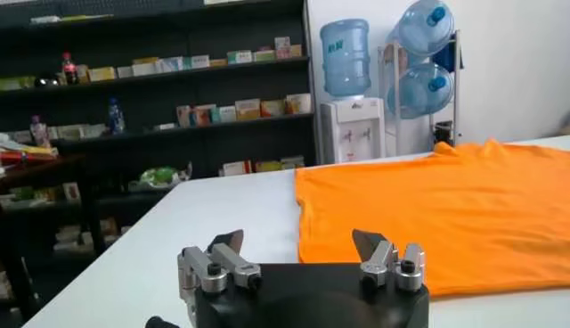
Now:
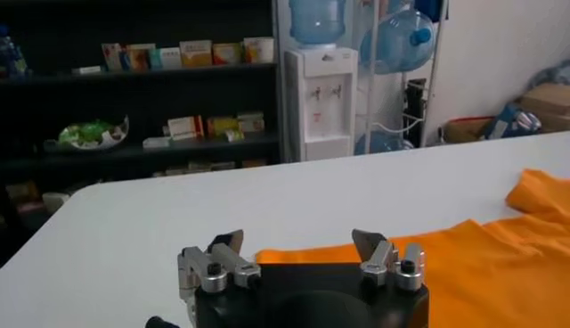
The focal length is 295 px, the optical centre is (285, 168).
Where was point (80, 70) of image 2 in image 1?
[160, 127]
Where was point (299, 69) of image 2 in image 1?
[332, 116]
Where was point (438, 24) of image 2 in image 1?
[454, 73]
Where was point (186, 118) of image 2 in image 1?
[238, 163]
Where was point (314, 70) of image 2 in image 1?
[346, 117]
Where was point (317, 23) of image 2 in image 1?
[346, 79]
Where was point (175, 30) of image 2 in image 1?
[232, 93]
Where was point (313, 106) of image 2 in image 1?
[346, 147]
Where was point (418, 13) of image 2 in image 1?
[436, 66]
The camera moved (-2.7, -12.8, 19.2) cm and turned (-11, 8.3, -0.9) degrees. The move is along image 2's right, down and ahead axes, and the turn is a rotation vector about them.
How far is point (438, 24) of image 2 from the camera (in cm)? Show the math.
Match in image 1: (454, 73)
Lens distortion: small
With the camera's turn undone = (454, 73) rotated by (11, -8.3, 0.9) degrees = (414, 18)
Shift in x = 414 − 438 = -24 px
Pixels from centre = 414 − 285 = 129 px
Depth = (focal length × move right − pixels from centre × move ahead) / shift = (295 × (-2.7) − 129 × 19.2) / (-24) = (-796.5 − 2476.8) / (-24) = -3273.3 / (-24) = 136.4 cm
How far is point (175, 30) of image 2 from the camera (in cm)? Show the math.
Match in image 1: (232, 93)
Lens distortion: small
With the camera's turn undone = (232, 93) rotated by (11, -8.3, 0.9) degrees = (182, 23)
Shift in x = 182 − 175 = 7 px, too small to triangulate
Depth by eye ≈ 147.6 cm
